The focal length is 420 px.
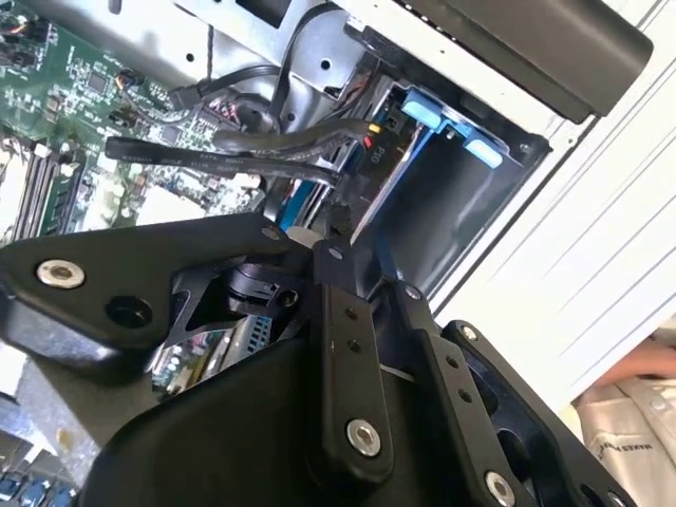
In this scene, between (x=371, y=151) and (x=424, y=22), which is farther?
(x=371, y=151)

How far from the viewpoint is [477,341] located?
0.111m

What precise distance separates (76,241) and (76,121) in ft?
0.958

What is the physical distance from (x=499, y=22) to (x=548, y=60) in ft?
0.075

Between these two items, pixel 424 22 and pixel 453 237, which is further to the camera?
pixel 453 237

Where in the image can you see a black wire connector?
(369, 157)

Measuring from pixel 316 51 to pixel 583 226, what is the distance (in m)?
0.279

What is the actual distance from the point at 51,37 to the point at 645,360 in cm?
79.8

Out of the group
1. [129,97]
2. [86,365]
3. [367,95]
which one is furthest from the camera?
[129,97]

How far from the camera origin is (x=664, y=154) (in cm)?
32.8

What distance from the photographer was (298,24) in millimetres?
204

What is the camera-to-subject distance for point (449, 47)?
14.7 cm

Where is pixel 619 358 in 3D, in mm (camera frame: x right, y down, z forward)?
(291, 109, 425)

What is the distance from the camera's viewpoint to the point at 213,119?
0.301m

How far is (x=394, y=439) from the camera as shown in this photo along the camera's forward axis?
2.89 inches

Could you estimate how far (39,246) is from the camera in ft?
0.226

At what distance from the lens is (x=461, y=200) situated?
23.0 cm

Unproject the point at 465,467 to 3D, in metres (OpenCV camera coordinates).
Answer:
(0.020, 0.034, 0.065)
